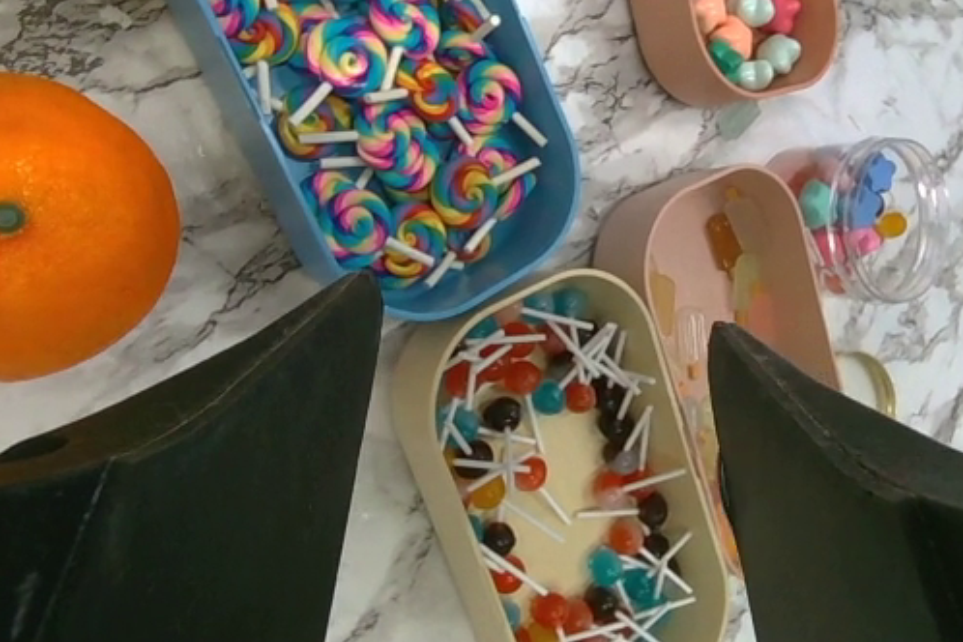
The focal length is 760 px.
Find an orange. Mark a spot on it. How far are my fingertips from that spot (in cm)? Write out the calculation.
Where the fingertips would meet: at (539, 341), depth ≈ 14.9 cm
Orange: at (60, 202), depth ≈ 17.0 cm
Forward = object depth - fingertip depth = 17.0 - 14.9 = 2.1 cm
Right of the fingertips ≈ -10.9 cm
Down from the fingertips ≈ -2.9 cm
Total distance = sqrt(forward^2 + right^2 + down^2) = sqrt(2.1^2 + (-10.9)^2 + (-2.9)^2) = 11.5 cm
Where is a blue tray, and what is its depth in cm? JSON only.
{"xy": [439, 302], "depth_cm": 26.1}
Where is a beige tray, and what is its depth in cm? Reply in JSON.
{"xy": [693, 633], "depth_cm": 32.8}
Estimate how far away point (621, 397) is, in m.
0.324
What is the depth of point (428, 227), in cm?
27.2
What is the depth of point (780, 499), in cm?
9.8
